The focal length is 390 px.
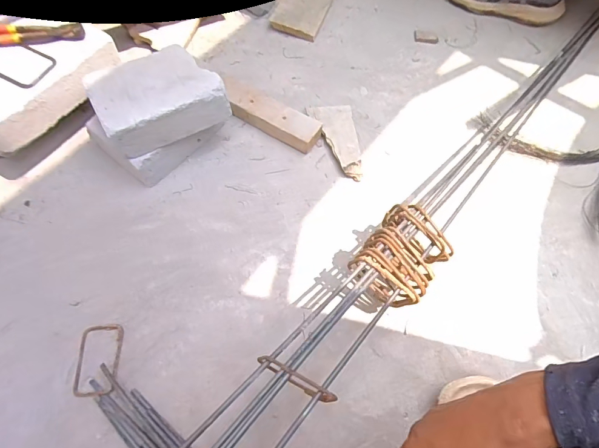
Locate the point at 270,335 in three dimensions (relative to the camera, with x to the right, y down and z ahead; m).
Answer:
(-0.047, 0.176, 0.618)

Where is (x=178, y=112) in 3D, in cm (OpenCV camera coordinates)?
(-19.1, -17.6, 61.7)

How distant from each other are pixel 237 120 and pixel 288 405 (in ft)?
1.722

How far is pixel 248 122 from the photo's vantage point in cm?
77.0

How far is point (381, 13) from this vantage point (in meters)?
0.953

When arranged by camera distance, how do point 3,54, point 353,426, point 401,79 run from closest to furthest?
1. point 353,426
2. point 3,54
3. point 401,79

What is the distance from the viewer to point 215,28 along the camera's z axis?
35.32 inches

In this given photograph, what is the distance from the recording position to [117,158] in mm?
713

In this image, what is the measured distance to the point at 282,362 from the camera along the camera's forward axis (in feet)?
1.468

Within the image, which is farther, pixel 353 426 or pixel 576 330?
pixel 576 330

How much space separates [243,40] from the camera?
88.4 cm

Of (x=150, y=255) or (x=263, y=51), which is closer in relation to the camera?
(x=150, y=255)

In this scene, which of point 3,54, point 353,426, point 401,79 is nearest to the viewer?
point 353,426

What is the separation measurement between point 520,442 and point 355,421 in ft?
1.130

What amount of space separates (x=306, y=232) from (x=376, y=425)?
1.048ft

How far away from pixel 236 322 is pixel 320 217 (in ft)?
0.766

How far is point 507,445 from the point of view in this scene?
25.6cm

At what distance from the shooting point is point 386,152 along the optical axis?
2.551 ft

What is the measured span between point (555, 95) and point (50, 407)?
43.79 inches

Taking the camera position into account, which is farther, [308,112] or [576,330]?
[308,112]

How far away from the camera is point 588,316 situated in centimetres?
64.9

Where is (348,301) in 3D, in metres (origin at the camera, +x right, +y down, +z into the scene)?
(0.064, 0.101, 0.506)

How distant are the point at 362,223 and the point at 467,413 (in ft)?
1.444
